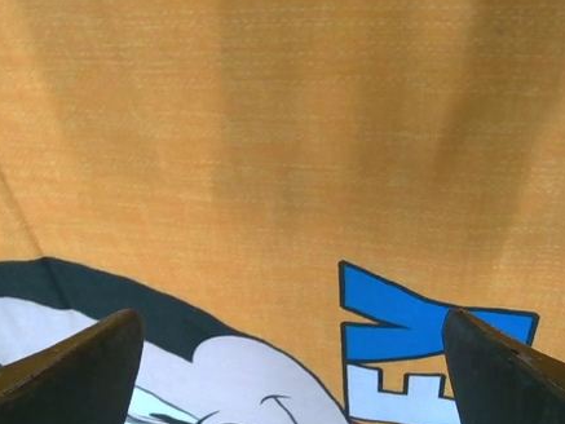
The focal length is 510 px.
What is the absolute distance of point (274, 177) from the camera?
17.6cm

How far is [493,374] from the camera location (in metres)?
0.11

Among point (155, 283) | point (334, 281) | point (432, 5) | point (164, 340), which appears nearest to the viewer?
point (432, 5)

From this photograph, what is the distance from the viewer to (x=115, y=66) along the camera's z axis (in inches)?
6.60

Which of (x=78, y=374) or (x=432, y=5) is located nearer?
(x=78, y=374)

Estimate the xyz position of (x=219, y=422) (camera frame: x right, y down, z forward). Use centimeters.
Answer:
(-3.6, 11.9, 28.1)

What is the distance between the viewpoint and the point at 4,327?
0.920 ft

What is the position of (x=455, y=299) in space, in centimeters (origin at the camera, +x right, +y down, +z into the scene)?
(6.5, 3.3, 18.4)

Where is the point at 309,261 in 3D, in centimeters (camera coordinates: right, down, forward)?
(1.0, 1.9, 19.3)

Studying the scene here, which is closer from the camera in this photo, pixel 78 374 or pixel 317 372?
pixel 78 374

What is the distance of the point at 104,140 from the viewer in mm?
186

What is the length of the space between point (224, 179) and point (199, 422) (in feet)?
0.56

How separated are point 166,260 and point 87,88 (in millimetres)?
75

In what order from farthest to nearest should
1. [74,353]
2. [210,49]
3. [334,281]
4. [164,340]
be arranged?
[164,340], [334,281], [210,49], [74,353]

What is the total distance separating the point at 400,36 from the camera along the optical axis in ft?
0.46

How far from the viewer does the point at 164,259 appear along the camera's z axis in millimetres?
214

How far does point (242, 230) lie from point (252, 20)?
7.7cm

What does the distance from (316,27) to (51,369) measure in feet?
0.35

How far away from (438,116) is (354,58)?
0.097 ft

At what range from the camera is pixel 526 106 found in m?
0.14

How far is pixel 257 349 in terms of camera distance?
9.16 inches

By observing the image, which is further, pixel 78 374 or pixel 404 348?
pixel 404 348
